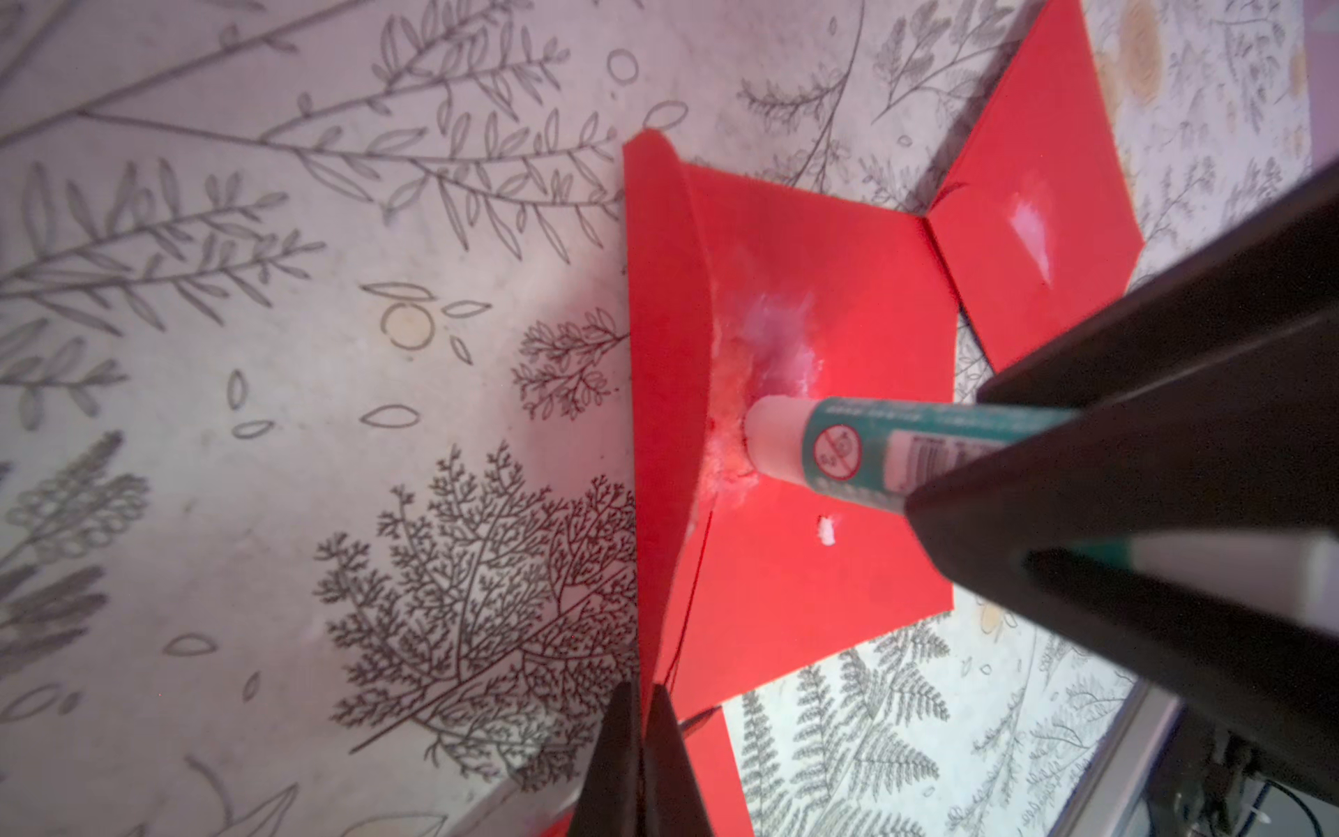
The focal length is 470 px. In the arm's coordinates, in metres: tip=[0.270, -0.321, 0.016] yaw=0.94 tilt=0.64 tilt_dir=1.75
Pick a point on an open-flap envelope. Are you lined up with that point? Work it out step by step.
Open-flap envelope: at (788, 291)
Spot straight below the gripper: (644, 689)
Error right in the picture ≈ 0.034 m
Error up in the picture ≈ 0.081 m
Picture right, in the arm's axes = (cos(yaw), sin(yaw)) = (cos(0.94), sin(0.94)) = (0.590, 0.808)
Picture up, in the arm's axes = (-sin(yaw), cos(yaw)) = (-0.808, 0.590)
Move = error right × picture right + error up × picture up = 0.034 × (0.590, 0.808) + 0.081 × (-0.808, 0.590) = (-0.045, 0.075) m
Target = tip + move = (0.270, -0.321) + (-0.045, 0.075) = (0.225, -0.246) m
Length of the move = √((-0.045)² + 0.075²) = 0.087 m
Lined up (within 0.02 m)? 0.087 ≥ 0.02, so no
